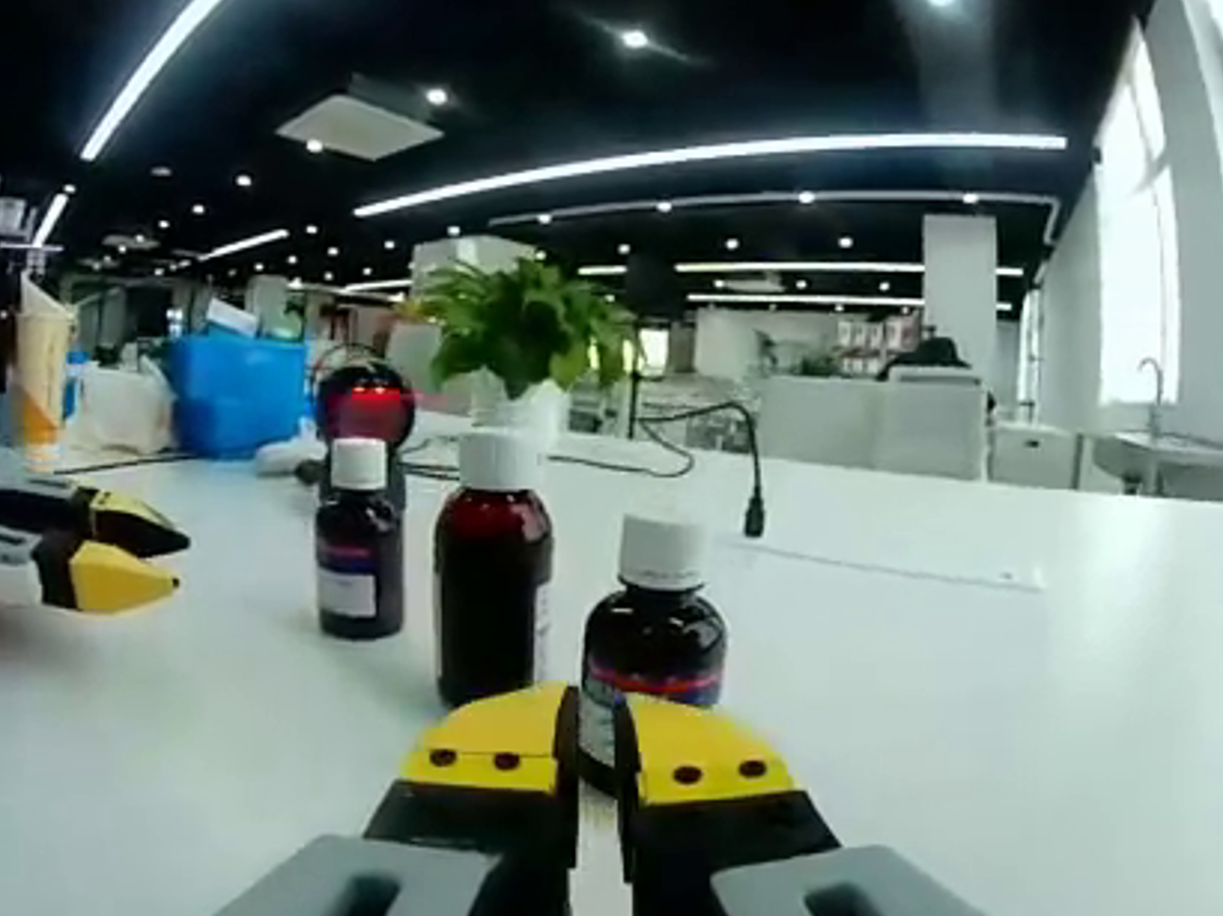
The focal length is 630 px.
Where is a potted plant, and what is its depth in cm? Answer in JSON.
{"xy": [526, 326], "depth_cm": 94.7}
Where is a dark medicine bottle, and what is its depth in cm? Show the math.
Position in the image: (493, 526)
Endpoints: (436, 568), (550, 568)
Span in pixels = 550 - 436 = 114 px
Physical span ≈ 4.4 cm
Depth = focal length × physical span / span in pixels = 630 × 4.4 / 114 = 24.3 cm
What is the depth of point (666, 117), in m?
4.000
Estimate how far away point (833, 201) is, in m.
4.787
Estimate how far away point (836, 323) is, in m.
4.958
